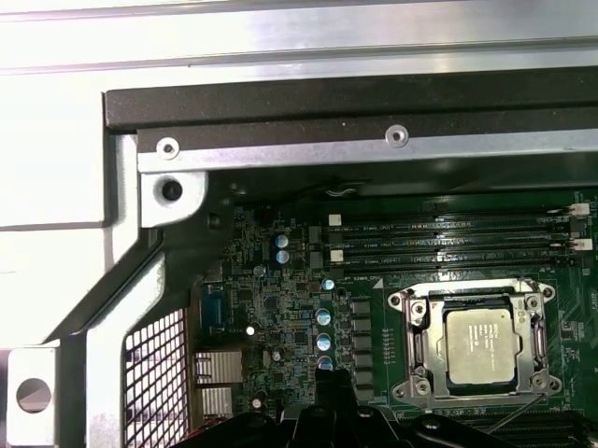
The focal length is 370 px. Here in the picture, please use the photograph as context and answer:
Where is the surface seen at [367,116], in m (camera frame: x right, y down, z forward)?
(0.015, -0.025, 0.081)

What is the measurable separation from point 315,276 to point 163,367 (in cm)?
10.1

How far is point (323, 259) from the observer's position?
22.4 cm

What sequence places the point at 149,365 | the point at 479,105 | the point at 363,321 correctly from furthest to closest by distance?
1. the point at 363,321
2. the point at 149,365
3. the point at 479,105

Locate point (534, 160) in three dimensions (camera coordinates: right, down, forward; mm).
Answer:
(59, -17, 91)

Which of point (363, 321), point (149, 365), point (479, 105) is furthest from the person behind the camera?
point (363, 321)

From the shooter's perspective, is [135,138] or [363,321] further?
[363,321]

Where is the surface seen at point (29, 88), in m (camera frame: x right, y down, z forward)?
(-0.190, -0.099, 0.257)

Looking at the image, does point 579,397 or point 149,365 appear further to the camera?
point 579,397

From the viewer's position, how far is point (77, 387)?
94 mm

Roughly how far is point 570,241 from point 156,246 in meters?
0.23

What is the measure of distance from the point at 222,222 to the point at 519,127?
11.5 centimetres

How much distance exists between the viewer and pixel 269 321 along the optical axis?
0.23 m

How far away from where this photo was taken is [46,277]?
80 millimetres

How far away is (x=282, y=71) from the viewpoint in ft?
0.84

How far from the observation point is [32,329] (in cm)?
8.1

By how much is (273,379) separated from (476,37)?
267 millimetres

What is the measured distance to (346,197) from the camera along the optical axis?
0.736 feet

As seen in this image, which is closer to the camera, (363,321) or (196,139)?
(196,139)

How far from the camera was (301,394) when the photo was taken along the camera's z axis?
0.733 feet

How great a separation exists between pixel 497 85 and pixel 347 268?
156mm

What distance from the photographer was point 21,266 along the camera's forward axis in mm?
80

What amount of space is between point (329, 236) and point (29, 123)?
6.34 inches
